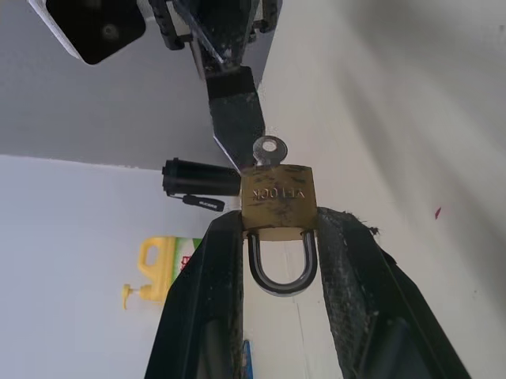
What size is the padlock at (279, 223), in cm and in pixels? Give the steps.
True size: about 5.6 cm
Edges: (276, 138), (283, 295)
Size in pixels = sqrt((283 - 276)^2 + (295 - 138)^2) = 157 px
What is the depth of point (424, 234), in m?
0.176
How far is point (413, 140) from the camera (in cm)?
19.2
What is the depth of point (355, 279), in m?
0.066
